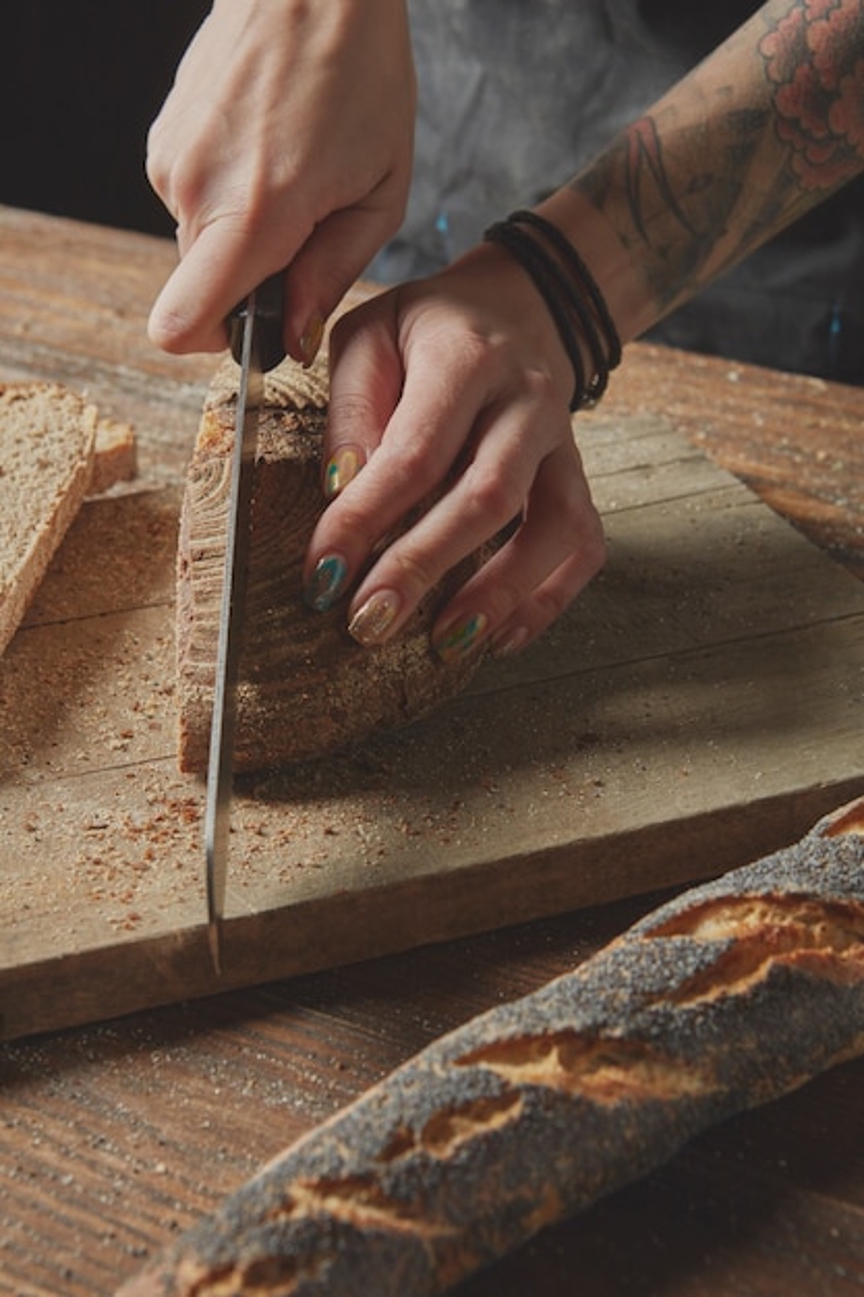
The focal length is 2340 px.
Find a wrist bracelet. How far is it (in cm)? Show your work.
Location: (564, 299)
Edge pixels: (521, 212), (606, 388)
Size in pixels = sqrt((606 - 521)^2 + (388 - 212)^2) = 195 px
Physical size ≈ 7.0 cm
Depth = focal length * physical size / size in pixels = 2340 * 7.0 / 195 = 84.0 cm
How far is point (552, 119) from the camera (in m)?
1.086
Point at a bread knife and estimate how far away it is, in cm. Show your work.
Location: (222, 728)
Edge pixels: (216, 970), (266, 280)
Size in pixels = sqrt((266 - 216)^2 + (970 - 280)^2) = 692 px
Physical size ≈ 21.7 cm
Depth = focal length * physical size / size in pixels = 2340 * 21.7 / 692 = 73.4 cm
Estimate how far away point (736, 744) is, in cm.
77.1
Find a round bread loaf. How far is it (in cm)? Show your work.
Location: (280, 626)
Edge pixels: (231, 365), (326, 751)
Size in pixels = sqrt((326 - 231)^2 + (751 - 365)^2) = 398 px
Physical size ≈ 12.7 cm
Depth = focal length * physical size / size in pixels = 2340 * 12.7 / 398 = 74.7 cm
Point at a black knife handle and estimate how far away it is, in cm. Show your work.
Location: (264, 324)
Edge pixels: (264, 371), (270, 276)
Size in pixels = sqrt((270 - 264)^2 + (371 - 276)^2) = 95 px
Physical size ≈ 3.2 cm
Depth = focal length * physical size / size in pixels = 2340 * 3.2 / 95 = 78.8 cm
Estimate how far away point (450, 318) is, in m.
0.785
